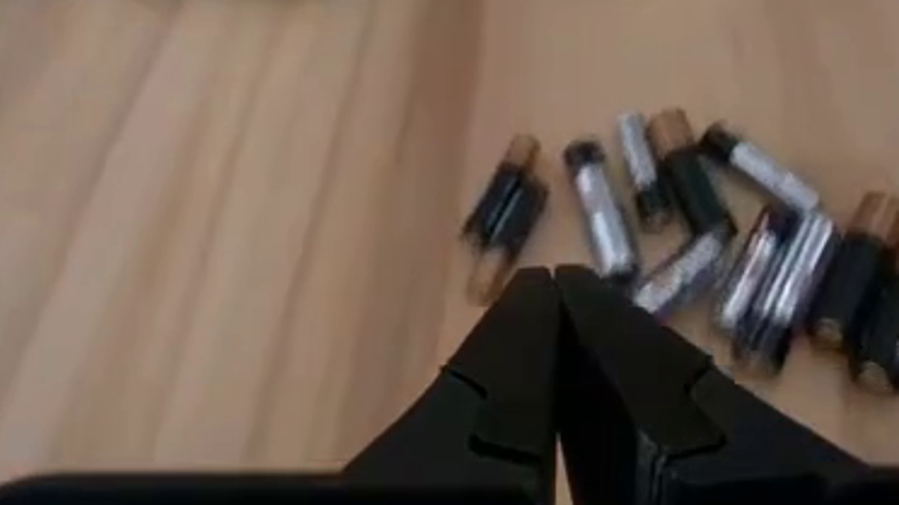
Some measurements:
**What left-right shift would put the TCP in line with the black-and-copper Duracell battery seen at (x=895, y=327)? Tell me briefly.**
Best guess: 4.1 in right.

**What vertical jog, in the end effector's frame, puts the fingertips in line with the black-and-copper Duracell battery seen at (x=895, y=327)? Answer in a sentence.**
Shift 2.2 in down.

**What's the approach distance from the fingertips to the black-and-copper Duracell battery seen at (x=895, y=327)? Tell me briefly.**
3.3 in in the pointing direction.

